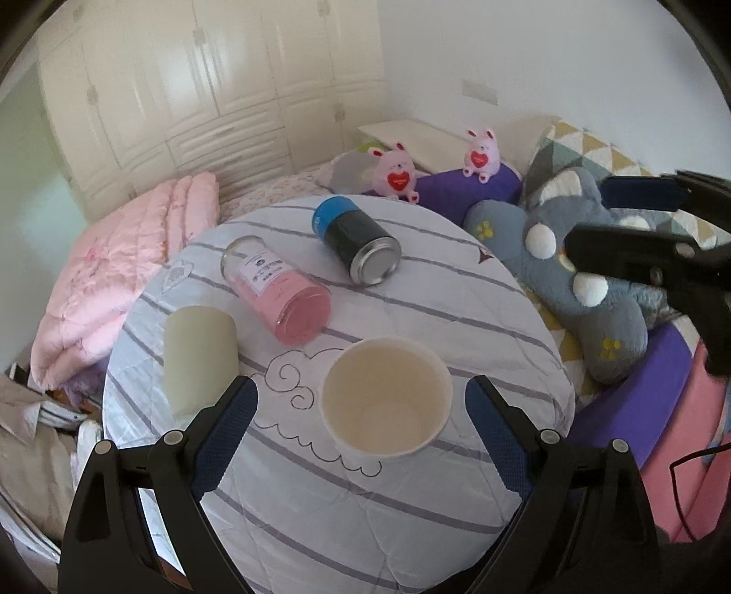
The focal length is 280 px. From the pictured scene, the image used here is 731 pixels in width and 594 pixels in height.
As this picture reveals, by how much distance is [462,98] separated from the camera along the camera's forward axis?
1.073 meters

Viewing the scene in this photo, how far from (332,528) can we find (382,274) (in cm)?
25.1

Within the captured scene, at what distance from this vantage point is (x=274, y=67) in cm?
125.4

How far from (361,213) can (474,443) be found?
264mm

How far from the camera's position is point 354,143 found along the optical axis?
1860mm

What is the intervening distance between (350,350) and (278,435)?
123 millimetres

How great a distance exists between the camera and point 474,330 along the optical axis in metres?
0.263

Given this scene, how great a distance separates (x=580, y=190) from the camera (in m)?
0.512

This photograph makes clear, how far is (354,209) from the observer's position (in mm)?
316

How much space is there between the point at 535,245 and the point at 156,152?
2071 millimetres

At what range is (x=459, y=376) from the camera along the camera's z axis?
0.234 metres

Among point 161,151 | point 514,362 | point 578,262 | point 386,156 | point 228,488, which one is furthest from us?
point 161,151

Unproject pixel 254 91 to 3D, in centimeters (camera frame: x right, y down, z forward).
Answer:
(-66.2, -132.2, 132.5)

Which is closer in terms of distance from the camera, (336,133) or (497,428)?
(497,428)

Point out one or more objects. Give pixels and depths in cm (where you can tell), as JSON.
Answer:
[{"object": "white paper cup", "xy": [386, 402]}, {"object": "blue lid", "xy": [332, 213], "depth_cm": 31.6}, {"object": "pale green cup", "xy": [199, 357], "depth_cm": 20.5}, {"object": "pink-filled jar", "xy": [279, 293], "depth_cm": 23.9}, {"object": "round table", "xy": [320, 494], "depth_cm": 18.1}]

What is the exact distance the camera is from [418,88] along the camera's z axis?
1.325m

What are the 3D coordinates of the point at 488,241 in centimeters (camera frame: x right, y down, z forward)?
(35.8, -16.5, 71.2)

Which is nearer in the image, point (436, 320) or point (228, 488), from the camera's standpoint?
point (228, 488)
